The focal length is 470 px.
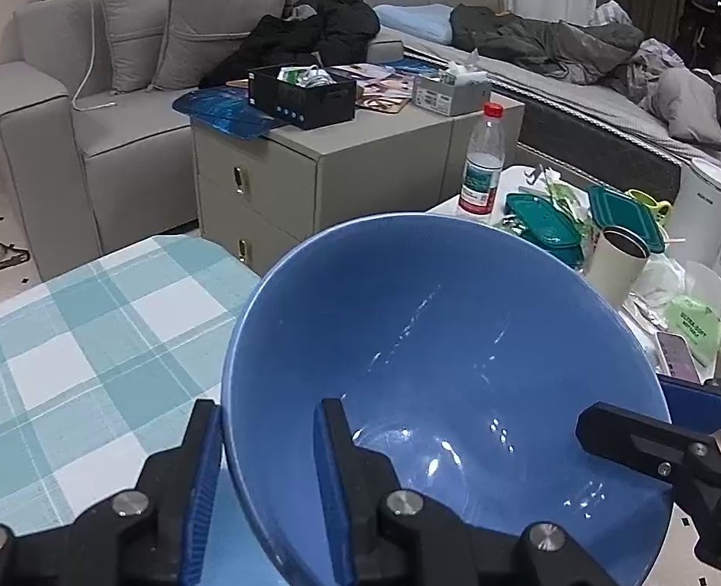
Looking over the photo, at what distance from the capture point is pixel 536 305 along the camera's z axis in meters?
0.201

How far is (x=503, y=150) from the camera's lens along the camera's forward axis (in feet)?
2.410

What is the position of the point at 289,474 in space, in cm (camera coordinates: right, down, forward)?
(-2.2, 6.0, 14.7)

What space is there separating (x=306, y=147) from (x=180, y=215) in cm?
68.3

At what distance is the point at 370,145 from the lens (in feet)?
2.460

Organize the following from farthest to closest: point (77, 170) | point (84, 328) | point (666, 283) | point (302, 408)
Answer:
point (77, 170), point (666, 283), point (84, 328), point (302, 408)

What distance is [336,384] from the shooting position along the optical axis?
18.8 centimetres

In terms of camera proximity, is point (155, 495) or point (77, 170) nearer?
point (155, 495)

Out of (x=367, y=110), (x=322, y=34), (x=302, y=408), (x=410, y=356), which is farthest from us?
(x=322, y=34)

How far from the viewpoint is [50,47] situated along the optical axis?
1.165 metres

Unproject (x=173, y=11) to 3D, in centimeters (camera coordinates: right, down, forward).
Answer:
(-52.1, -85.0, 114.5)

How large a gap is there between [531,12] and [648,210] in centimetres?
263.8

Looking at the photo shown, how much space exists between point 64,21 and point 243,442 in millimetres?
1693

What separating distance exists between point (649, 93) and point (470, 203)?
129.6 cm

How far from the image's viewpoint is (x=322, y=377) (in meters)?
0.181

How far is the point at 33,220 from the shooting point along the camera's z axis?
0.926 meters

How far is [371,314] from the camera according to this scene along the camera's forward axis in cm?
19.5

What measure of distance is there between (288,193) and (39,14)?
1227mm

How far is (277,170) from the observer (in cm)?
77.7

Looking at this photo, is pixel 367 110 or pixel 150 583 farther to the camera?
pixel 367 110

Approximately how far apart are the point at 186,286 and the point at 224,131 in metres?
0.398

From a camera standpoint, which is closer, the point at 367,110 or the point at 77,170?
the point at 367,110

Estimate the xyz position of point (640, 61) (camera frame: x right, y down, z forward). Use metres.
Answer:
(1.245, -0.948, 1.571)
